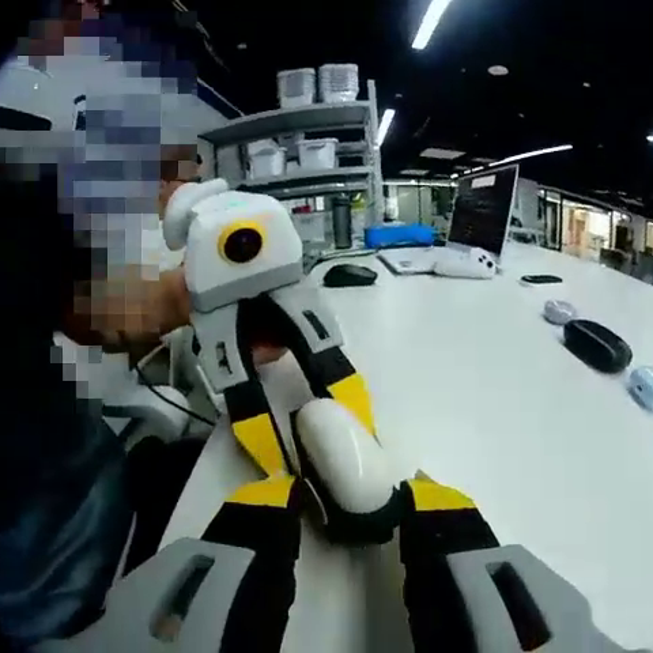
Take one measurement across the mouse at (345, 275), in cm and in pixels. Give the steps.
True size ≈ 9.4 cm
Edge pixels: (325, 275), (377, 275)
Size in pixels = 377 - 325 = 52 px
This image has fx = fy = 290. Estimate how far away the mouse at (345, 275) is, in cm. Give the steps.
Depth = focal length · true size / size in pixels = 290 · 9.4 / 52 = 52.4 cm
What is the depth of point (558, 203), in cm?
410.7
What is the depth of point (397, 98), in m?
2.654
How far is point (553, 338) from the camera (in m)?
0.273
